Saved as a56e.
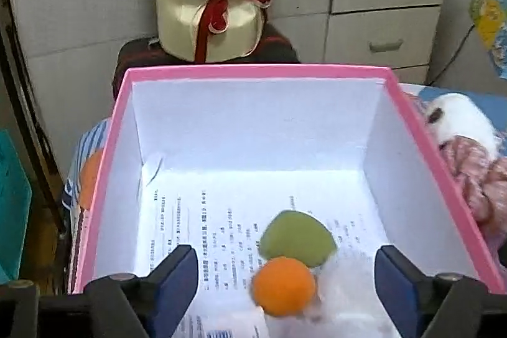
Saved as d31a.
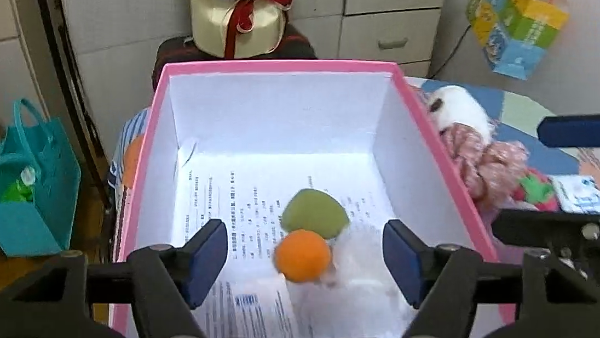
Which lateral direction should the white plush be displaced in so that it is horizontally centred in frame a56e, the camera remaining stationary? left
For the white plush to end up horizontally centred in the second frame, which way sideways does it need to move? left
